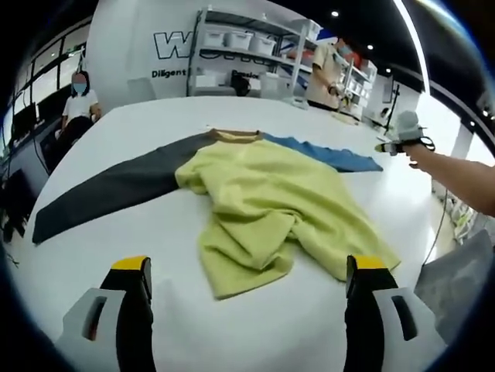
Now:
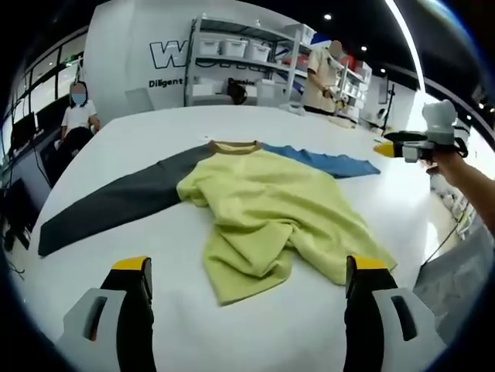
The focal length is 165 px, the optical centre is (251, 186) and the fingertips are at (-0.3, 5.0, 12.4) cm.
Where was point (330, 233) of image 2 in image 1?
[334, 227]
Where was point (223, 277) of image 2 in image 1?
[221, 268]
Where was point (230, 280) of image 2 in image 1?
[227, 272]
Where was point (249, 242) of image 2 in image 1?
[249, 232]
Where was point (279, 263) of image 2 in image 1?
[280, 256]
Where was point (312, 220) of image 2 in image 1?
[315, 212]
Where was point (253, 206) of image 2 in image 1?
[254, 195]
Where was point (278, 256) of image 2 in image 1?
[279, 248]
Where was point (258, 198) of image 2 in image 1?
[260, 186]
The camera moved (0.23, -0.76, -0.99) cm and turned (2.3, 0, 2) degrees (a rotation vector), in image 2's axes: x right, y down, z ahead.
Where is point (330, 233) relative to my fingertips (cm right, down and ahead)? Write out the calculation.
Same point in image 1: (334, 227)
Lens distortion: too large to triangulate
Estimated depth ≈ 21.0 cm
Right of the camera ≈ 11.4 cm
Down from the camera ≈ 6.8 cm
Offset = (right, down, depth) - fingertips = (11.4, 6.8, 21.0) - (-0.3, 5.0, 12.4) = (11.7, 1.8, 8.6) cm
If I closed now, would that point be between the fingertips? no
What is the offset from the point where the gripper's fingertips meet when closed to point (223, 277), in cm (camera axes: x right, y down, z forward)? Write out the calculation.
Same point in image 1: (221, 268)
Lens distortion: too large to triangulate
Estimated depth ≈ 14.9 cm
Right of the camera ≈ -2.8 cm
Down from the camera ≈ 9.3 cm
Offset = (right, down, depth) - fingertips = (-2.8, 9.3, 14.9) - (-0.3, 5.0, 12.4) = (-2.5, 4.3, 2.5) cm
If I closed now, would that point be between the fingertips? no
